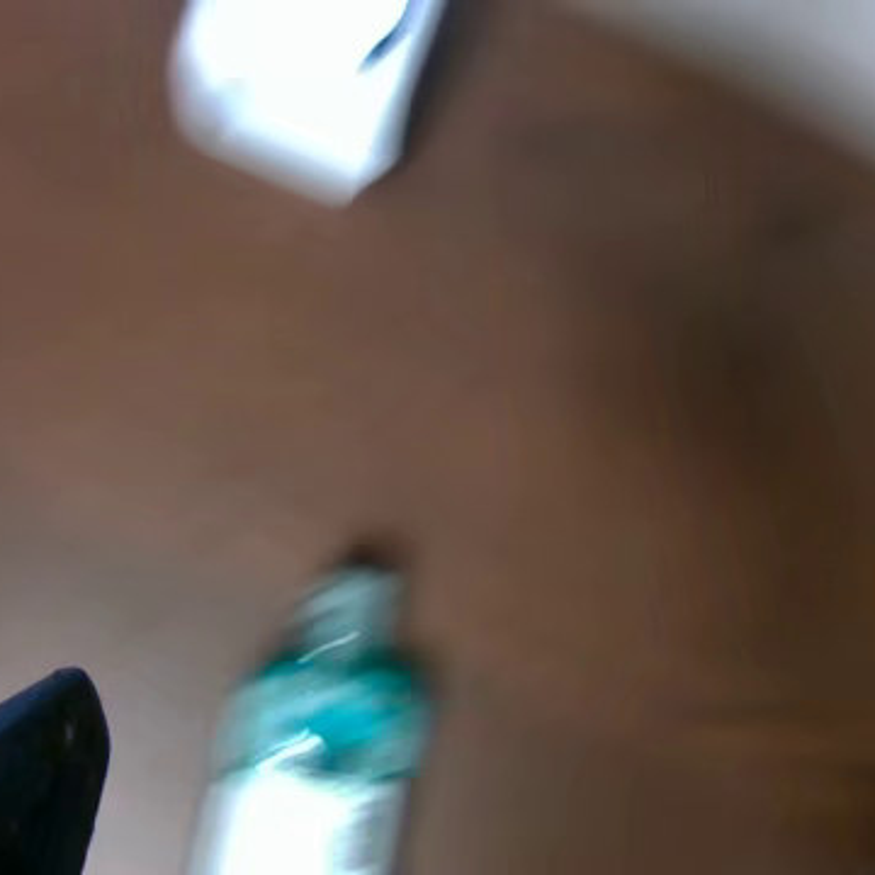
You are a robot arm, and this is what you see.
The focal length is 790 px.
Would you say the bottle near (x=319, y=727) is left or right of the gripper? left
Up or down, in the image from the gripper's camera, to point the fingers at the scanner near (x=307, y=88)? up
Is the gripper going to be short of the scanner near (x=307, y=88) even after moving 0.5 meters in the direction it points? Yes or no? no
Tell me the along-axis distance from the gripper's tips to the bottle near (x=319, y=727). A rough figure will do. ~0.16 meters
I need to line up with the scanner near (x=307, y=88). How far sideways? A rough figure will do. 0.07 meters to the left
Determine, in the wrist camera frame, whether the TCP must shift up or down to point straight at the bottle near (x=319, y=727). down
